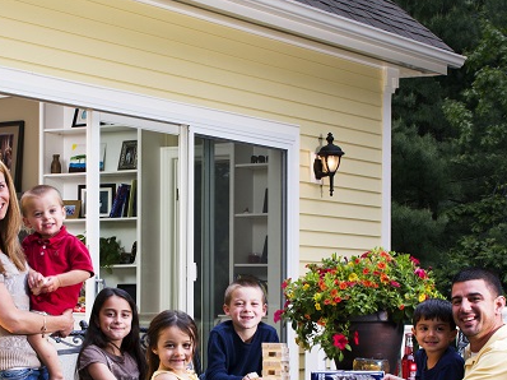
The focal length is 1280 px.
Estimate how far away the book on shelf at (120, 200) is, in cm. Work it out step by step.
Edges: (123, 183), (119, 217)
Actual span ≈ 24.5 cm
Span in the image = sqrt((123 - 119)^2 + (217 - 183)^2) = 34 px
Depth = focal length * actual span / span in the image = 1280 * 24.5 / 34 = 922.4 cm
